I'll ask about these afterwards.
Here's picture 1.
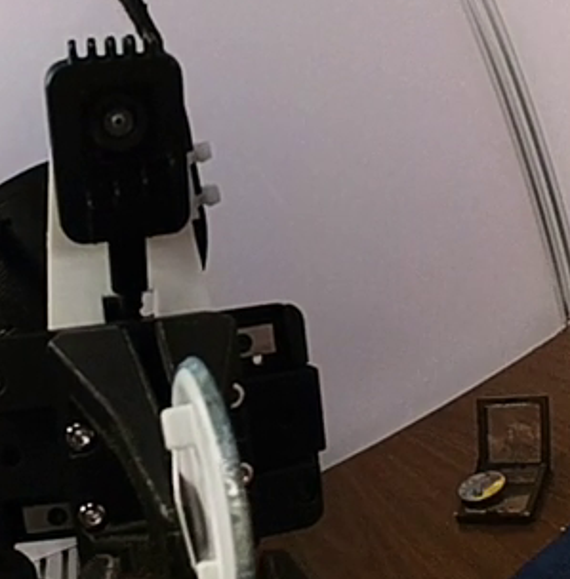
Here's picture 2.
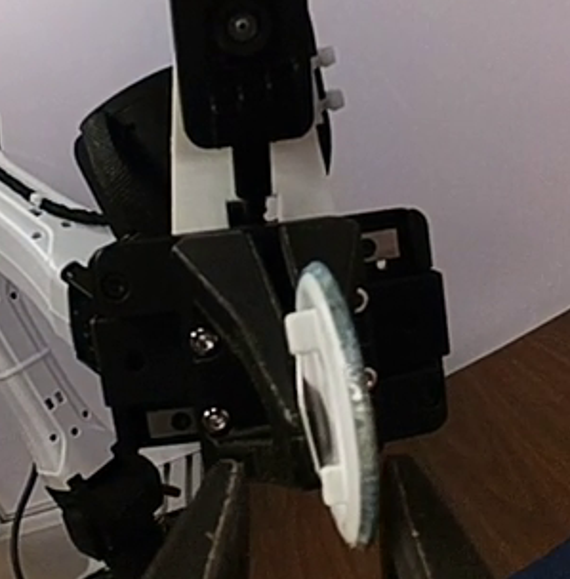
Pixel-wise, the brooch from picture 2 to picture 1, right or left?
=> left
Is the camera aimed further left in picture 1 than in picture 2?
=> no
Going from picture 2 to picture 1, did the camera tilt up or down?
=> up
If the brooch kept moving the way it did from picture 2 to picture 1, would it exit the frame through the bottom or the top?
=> the bottom
